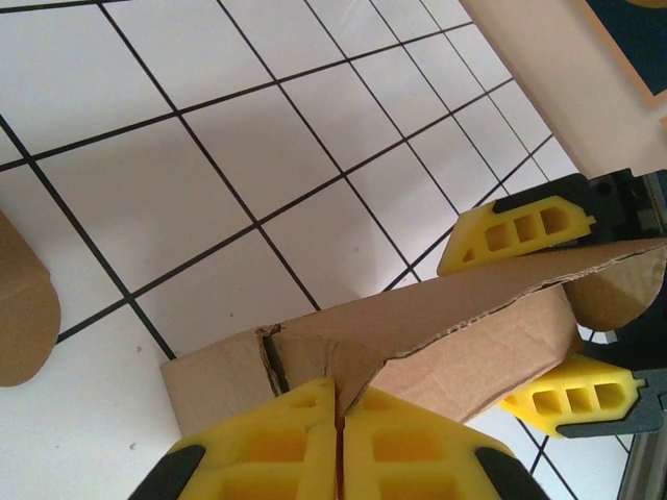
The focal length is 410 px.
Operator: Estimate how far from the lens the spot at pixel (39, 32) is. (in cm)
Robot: Somewhere near 26.8 centimetres.
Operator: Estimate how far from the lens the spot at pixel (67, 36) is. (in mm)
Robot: It's about 277 millimetres away.
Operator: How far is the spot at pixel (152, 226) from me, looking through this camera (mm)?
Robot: About 262 millimetres from the camera.
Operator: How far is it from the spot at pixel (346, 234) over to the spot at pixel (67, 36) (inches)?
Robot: I'd say 9.5 inches.
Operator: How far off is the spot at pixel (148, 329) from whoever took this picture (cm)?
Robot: About 24.0 centimetres.
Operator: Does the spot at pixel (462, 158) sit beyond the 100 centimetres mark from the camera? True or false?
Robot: False
